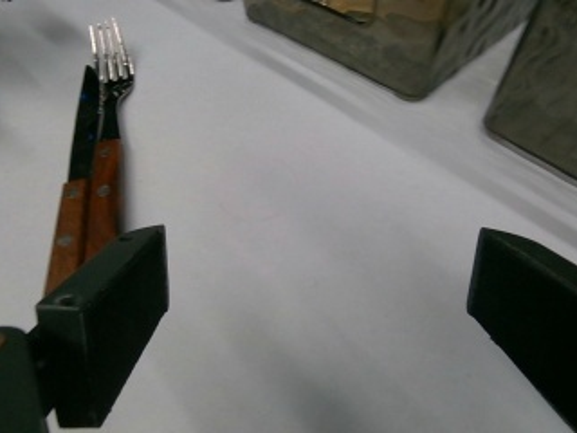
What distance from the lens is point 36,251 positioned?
0.569ft

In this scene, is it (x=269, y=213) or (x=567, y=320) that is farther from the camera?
(x=269, y=213)

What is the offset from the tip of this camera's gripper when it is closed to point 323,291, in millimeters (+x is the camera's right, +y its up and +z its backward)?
(7, -23, -40)

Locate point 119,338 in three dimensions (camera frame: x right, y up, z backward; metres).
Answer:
(-0.030, -0.022, -0.070)

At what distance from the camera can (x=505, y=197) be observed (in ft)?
0.565

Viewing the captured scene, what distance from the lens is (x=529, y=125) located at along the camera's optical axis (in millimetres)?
176

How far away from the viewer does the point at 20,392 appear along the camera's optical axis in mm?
47

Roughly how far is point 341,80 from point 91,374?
0.677ft

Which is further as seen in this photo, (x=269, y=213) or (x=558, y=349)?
(x=269, y=213)

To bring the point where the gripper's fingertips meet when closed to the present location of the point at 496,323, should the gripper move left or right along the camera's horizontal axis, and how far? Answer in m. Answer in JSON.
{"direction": "right", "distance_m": 0.042}

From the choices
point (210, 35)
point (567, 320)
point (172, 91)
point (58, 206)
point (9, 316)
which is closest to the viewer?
point (567, 320)

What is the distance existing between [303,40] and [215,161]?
105 millimetres

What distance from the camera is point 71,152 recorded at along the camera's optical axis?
0.200 meters

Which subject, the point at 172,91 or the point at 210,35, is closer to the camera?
the point at 172,91

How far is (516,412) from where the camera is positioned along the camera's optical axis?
0.124m

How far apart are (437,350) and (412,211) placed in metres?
0.060

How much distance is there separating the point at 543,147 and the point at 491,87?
2.18 inches

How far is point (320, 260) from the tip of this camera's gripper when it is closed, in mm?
50

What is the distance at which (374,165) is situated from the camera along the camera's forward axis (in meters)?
0.189

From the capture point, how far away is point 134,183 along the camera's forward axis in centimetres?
19.4

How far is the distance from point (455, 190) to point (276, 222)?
81 mm

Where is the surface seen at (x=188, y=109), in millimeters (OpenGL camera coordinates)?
(-58, 62, -224)

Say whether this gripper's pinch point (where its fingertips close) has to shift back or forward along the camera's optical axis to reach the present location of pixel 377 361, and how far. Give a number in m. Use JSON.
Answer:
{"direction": "forward", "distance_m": 0.024}

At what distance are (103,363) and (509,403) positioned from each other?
123mm

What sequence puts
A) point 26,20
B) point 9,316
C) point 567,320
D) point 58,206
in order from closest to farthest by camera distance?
1. point 567,320
2. point 9,316
3. point 58,206
4. point 26,20

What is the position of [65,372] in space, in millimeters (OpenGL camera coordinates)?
(-35, -25, -61)

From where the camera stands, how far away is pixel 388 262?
0.158 meters
